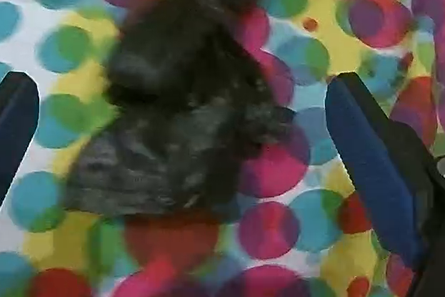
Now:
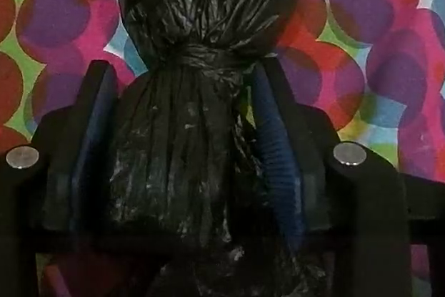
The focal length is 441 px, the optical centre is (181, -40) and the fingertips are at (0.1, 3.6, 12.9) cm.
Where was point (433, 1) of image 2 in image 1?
out of view
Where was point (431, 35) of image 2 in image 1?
out of view
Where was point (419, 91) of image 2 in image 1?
[442, 22]
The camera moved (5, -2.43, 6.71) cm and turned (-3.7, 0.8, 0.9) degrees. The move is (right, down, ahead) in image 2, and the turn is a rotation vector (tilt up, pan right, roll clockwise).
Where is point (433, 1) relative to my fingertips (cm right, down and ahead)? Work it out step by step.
Same point in image 1: out of view, so can't triangulate
Depth by eye ~ 12.8 cm
Right of the camera ~ 8.3 cm
Down from the camera ~ 1.4 cm
Offset = (right, down, depth) - fingertips = (8.3, 1.4, 12.8) - (0.1, 3.6, 12.9) = (8.2, -2.2, -0.1) cm
Between the fingers? no
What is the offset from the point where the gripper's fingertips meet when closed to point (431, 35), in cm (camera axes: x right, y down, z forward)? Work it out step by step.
Same point in image 1: out of view, so can't triangulate
Depth by eye ~ 12.1 cm
Right of the camera ~ 7.8 cm
Down from the camera ~ 2.4 cm
Offset = (right, down, depth) - fingertips = (7.8, 2.4, 12.1) - (0.1, 3.6, 12.9) = (7.7, -1.2, -0.8) cm
Between the fingers? no
